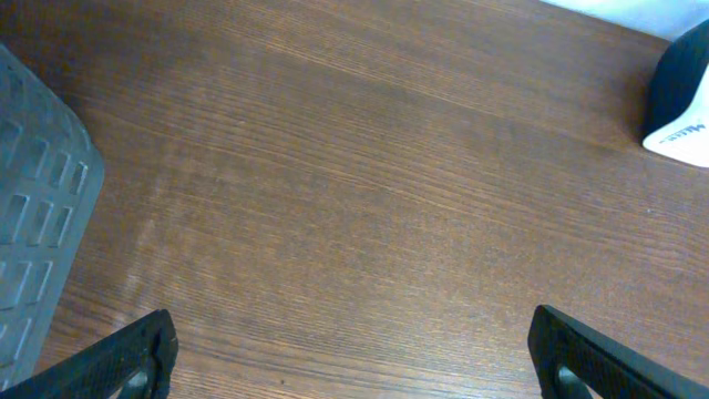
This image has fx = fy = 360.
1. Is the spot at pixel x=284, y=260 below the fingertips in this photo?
no
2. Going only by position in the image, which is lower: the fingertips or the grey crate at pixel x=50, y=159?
the fingertips
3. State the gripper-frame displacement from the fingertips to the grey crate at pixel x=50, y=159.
left 18.2 centimeters, then up 0.1 centimeters, then forward 13.1 centimeters
